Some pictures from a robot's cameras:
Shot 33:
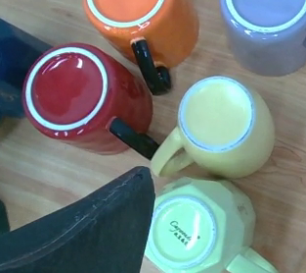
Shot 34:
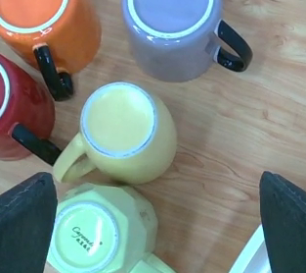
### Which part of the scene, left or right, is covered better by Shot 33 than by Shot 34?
Left

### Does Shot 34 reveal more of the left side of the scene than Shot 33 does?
No

